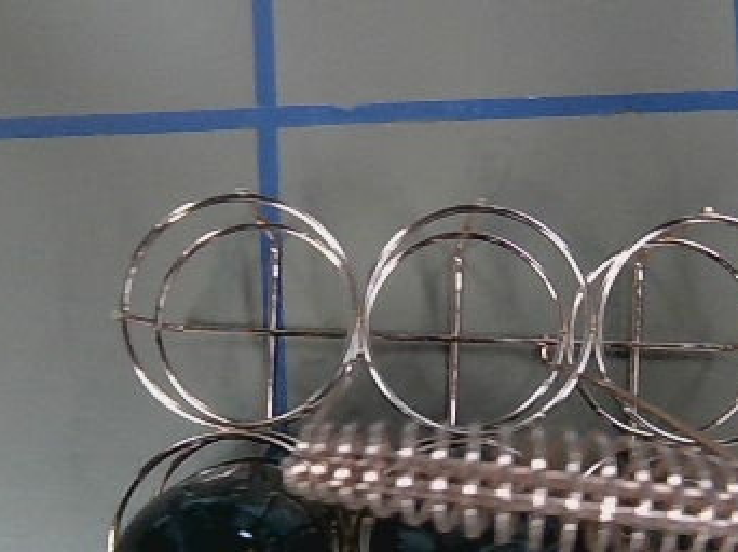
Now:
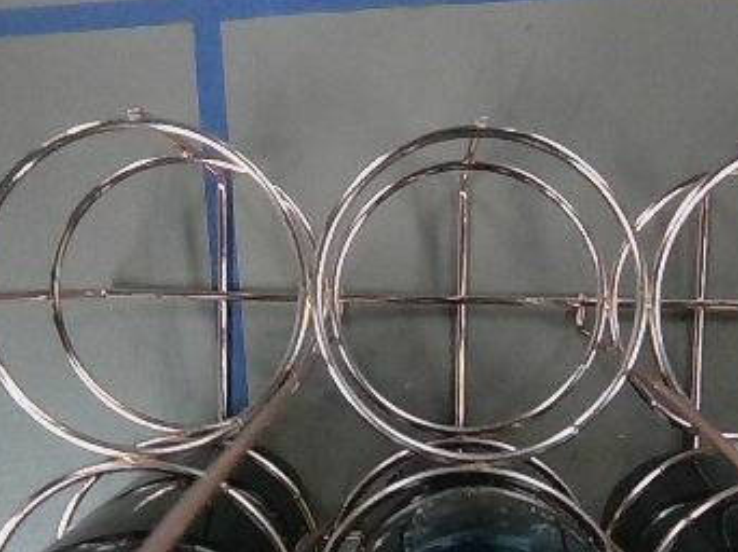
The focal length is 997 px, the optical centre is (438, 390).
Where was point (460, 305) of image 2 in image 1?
[453, 342]
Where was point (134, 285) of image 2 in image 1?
[204, 324]
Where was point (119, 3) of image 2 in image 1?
[201, 112]
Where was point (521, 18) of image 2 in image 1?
[502, 131]
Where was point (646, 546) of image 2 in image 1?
hidden
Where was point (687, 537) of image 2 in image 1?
hidden
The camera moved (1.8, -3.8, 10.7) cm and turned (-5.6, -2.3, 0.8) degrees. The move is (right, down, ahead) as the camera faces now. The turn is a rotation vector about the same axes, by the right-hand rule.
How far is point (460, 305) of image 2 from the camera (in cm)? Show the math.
Same point in image 1: (453, 342)
Lens distortion: small
With the camera's turn undone = (453, 342) rotated by (5.6, 2.3, -0.8) degrees = (492, 243)
Shift in y = 243 - 305 = -62 px
Pixels from centre = 243 - 390 = -147 px
Depth = (focal length * move down - pixels from centre * move ahead) / shift = (997 * (-3.8) - (-147) * 10.7) / (-62) = (-3788.6 - (-1572.9)) / (-62) = -2215.7 / (-62) = 35.7 cm
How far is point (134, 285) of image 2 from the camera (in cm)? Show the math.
Same point in image 1: (204, 324)
Lens distortion: small
With the camera's turn undone = (204, 324) rotated by (5.6, 2.3, -0.8) degrees = (242, 229)
Shift in x = 242 - 134 = 108 px
Pixels from centre = 242 - 438 = -196 px
Depth = (focal length * move right - pixels from centre * move ahead) / shift = (997 * 1.8 - (-196) * 10.7) / 108 = (1794.6 - (-2097.2)) / 108 = 3891.8 / 108 = 36.0 cm
